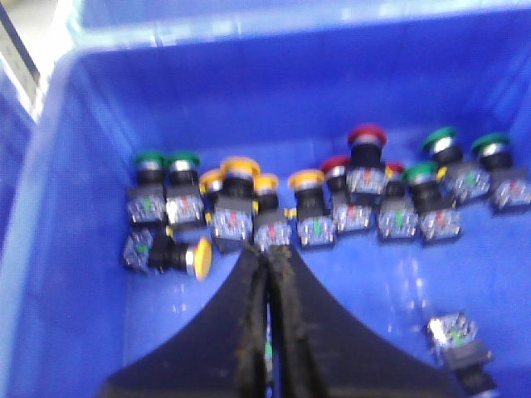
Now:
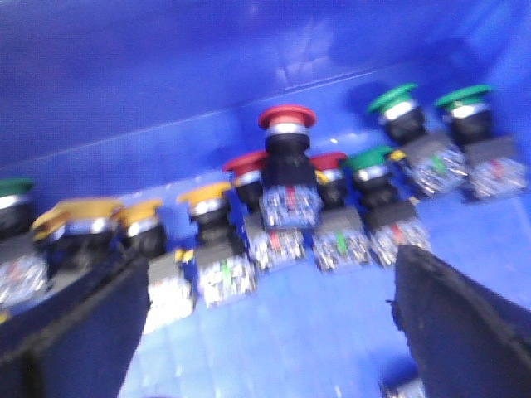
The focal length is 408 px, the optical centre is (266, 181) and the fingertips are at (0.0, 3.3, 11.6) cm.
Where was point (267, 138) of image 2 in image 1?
[352, 148]
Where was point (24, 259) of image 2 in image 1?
[192, 198]
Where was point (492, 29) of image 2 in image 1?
[509, 103]
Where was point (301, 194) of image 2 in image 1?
[375, 175]
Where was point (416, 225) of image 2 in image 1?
[455, 214]
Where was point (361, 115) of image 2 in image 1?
[417, 152]
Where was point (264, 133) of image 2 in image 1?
[350, 147]
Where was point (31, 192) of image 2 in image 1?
[196, 166]
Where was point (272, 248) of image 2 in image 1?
[349, 216]
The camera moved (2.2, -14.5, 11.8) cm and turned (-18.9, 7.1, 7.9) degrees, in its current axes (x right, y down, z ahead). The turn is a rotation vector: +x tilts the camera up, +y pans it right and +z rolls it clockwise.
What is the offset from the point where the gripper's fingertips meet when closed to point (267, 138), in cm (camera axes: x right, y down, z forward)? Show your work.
Match in image 1: (352, 148)
Lens distortion: small
Without the rotation = (352, 148) rotated by (18.9, -7.1, -7.9) degrees = (290, -4)
Disparity in y = -4 − 138 = -142 px
Pixels from centre = -4 − 181 = -185 px
Depth = (focal length × move down − pixels from centre × move ahead) / disparity = (408 × (-14.5) − (-185) × 11.8) / (-142) = (-5916 − (-2183)) / (-142) = -3733 / (-142) = 26.3 cm
Right of the camera = (x − centre x) × depth / focal length = (267 − 266) × 26.3 / 408 = 0.1 cm
Down from the camera = (y − centre y) × depth / focal length = (138 − 181) × 26.3 / 408 = -2.8 cm
From the fingertips = (right, down, depth) − fingertips = (0.1, -2.8, 26.3) − (0.0, 3.3, 11.6) = (0.1, -6.1, 14.7) cm
Would closing now pinch that exact spot? no
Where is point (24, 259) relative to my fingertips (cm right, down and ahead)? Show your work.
Match in image 1: (192, 198)
Lens distortion: small
Without the rotation = (192, 198) rotated by (18.9, -7.1, -7.9) degrees = (128, 73)
Disparity in y = 73 − 259 = -186 px
Pixels from centre = 73 − 181 = -108 px
Depth = (focal length × move down − pixels from centre × move ahead) / disparity = (408 × (-14.5) − (-108) × 11.8) / (-186) = (-5916 − (-1274.4)) / (-186) = -4641.6 / (-186) = 25.0 cm
Right of the camera ≈ -14.6 cm
Down from the camera ≈ 4.7 cm
From the fingertips = (right, down, depth) − fingertips = (-14.6, 4.7, 25.0) − (0.0, 3.3, 11.6) = (-14.6, 1.4, 13.4) cm
Would closing now pinch that exact spot? no
